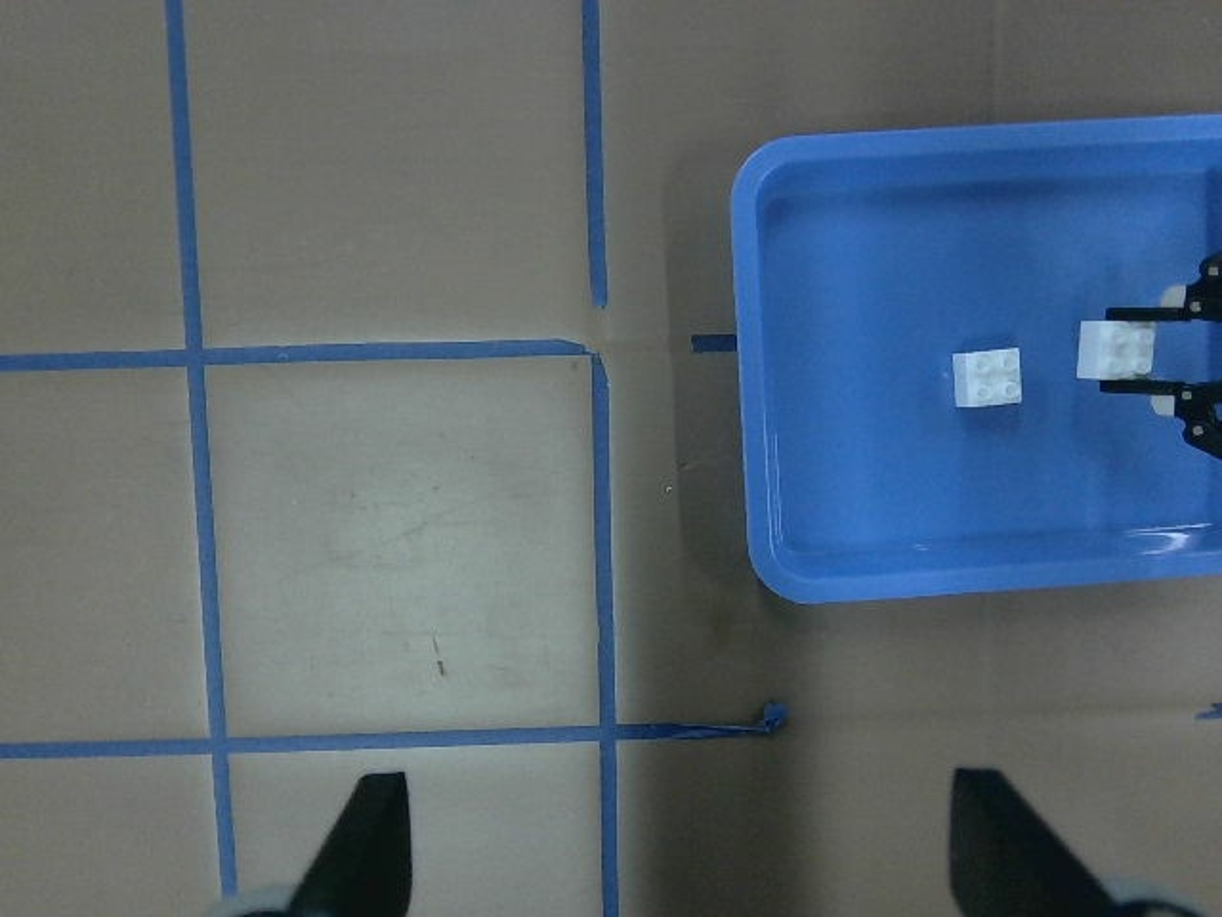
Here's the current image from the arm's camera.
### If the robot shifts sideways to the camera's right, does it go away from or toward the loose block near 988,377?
toward

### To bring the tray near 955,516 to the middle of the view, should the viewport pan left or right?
right

